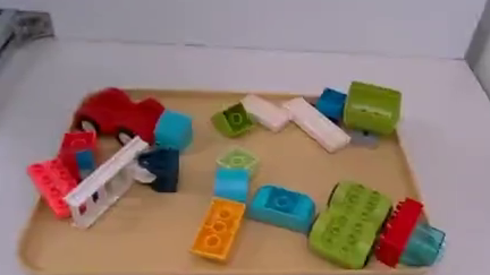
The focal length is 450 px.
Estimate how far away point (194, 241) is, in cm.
39.0
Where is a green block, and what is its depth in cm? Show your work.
Position in the image: (372, 109)
Endpoints: (346, 103), (399, 114)
Apparent size = sqrt((399 - 346)^2 + (114 - 103)^2) = 54 px
True size: about 6.4 cm
Distance = focal length * true size / apparent size = 450 * 6.4 / 54 = 53.3 cm
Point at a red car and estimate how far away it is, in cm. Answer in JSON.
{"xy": [107, 112], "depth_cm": 48.5}
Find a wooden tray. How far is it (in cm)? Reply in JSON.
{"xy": [140, 241], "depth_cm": 40.9}
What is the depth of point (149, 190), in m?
0.451
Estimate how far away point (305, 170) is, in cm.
50.0
